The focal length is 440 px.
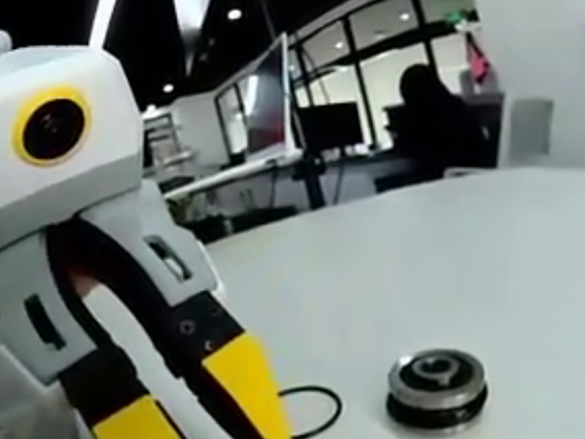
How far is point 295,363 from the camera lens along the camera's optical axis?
23.8 cm

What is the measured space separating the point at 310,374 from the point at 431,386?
8.3cm

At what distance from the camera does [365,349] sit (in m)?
0.24

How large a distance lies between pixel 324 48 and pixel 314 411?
4.68m

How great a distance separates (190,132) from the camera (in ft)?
16.19

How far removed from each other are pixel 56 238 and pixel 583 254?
0.40m

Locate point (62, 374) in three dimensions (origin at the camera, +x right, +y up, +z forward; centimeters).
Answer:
(-7.3, -4.4, 11.7)

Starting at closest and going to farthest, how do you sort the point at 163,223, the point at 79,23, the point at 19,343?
the point at 19,343 → the point at 163,223 → the point at 79,23

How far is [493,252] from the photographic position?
15.05 inches

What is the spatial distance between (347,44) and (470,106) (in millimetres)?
2253

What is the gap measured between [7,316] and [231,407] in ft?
0.28

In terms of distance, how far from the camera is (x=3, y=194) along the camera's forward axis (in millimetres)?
123

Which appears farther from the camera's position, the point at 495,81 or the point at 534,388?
the point at 495,81

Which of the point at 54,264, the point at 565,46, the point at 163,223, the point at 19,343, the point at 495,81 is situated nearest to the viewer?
the point at 19,343

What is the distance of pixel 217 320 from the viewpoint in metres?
0.14

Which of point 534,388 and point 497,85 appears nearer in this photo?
point 534,388

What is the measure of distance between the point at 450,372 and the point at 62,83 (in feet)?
0.59

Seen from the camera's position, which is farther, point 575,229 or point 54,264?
point 575,229

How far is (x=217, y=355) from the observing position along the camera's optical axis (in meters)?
0.14

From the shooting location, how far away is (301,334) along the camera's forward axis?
278 millimetres

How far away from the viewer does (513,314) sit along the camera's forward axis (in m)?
0.25

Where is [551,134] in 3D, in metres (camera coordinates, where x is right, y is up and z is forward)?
(1.174, 0.478, 1.771)

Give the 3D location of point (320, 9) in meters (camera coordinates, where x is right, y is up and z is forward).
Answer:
(0.262, 2.118, 3.964)
